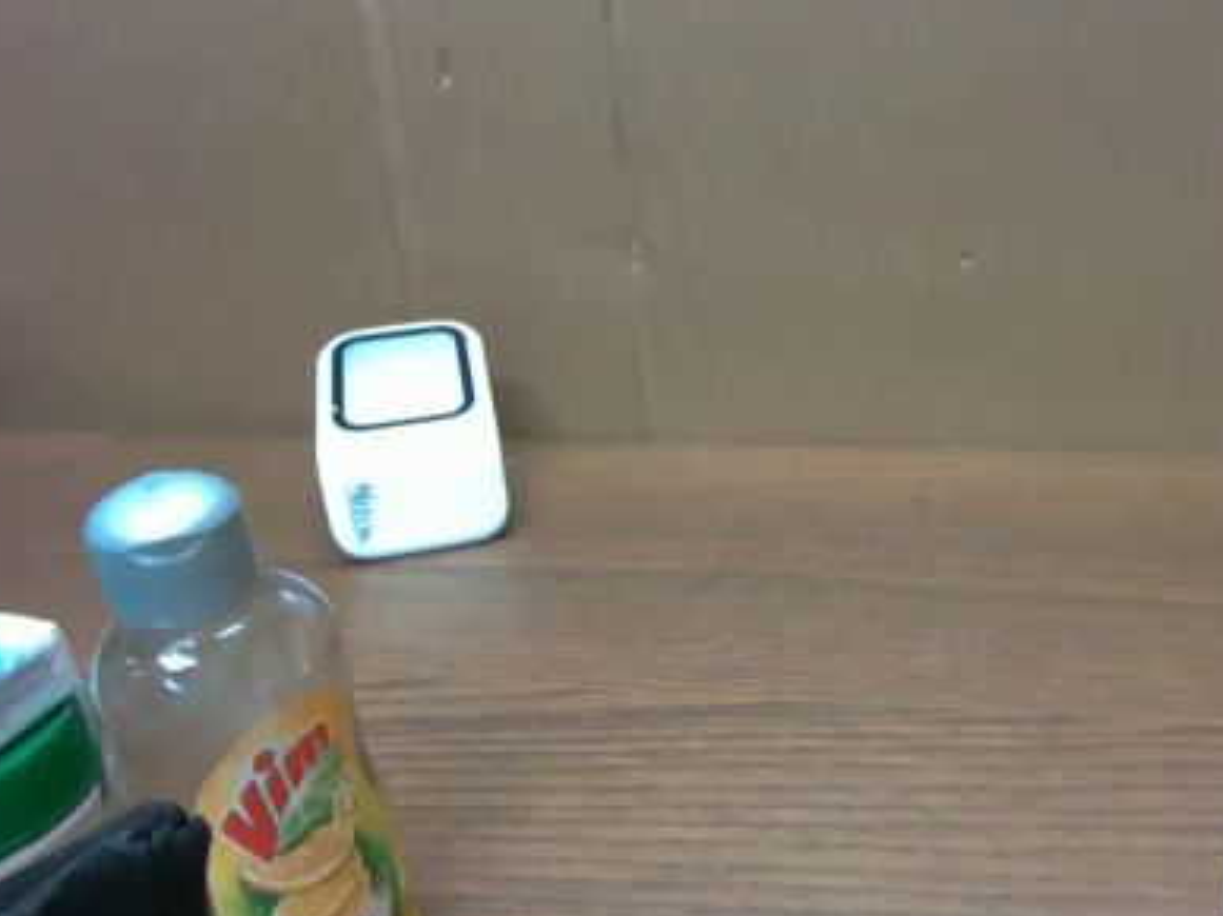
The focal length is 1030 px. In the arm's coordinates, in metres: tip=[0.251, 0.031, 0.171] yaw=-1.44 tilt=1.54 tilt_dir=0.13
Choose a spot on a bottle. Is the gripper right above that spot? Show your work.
Bottle: pixel (222, 690)
Going straight down, the gripper lands: below the image
Error right in the image ≈ -0.123 m
Error up in the image ≈ 0.117 m
Image right, in the arm's axes = (cos(yaw), sin(yaw)) = (cos(-1.44), sin(-1.44)) = (0.130, -0.991)
Image up, in the arm's axes = (-sin(yaw), cos(yaw)) = (0.991, 0.130)
Move = error right × image right + error up × image up = -0.123 × (0.130, -0.991) + 0.117 × (0.991, 0.130) = (0.100, 0.137) m
New position = tip + move = (0.251, 0.031) + (0.100, 0.137) = (0.351, 0.168) m
Distance to move = √(0.100² + 0.137²) = 0.170 m
Lined up (within 0.02 m)? 0.170 ≥ 0.02, so no
